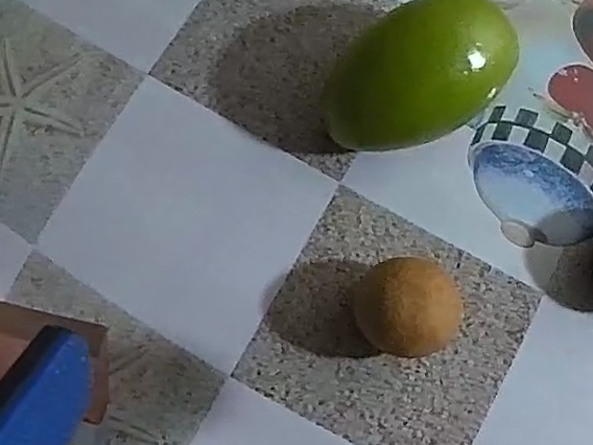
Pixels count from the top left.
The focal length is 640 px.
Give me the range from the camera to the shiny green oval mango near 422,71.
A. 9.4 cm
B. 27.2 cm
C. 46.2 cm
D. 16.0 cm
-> D.
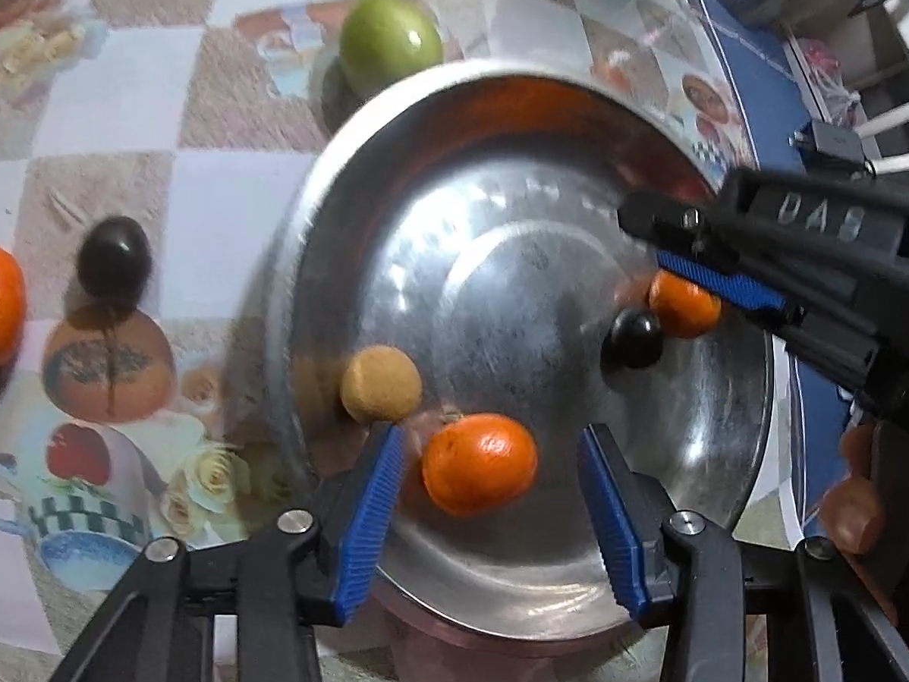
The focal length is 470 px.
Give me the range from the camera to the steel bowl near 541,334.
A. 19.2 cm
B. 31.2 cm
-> A.
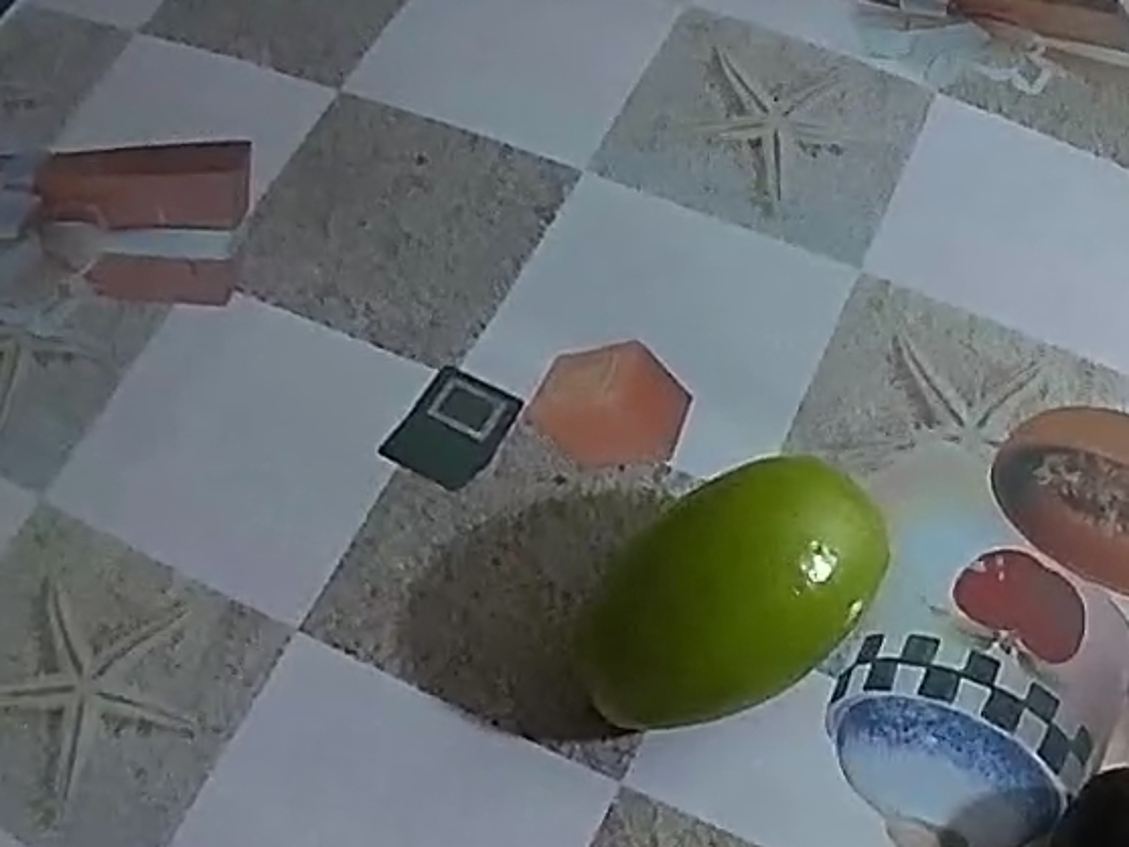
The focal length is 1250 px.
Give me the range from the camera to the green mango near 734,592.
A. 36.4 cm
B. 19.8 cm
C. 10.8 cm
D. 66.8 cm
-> B.
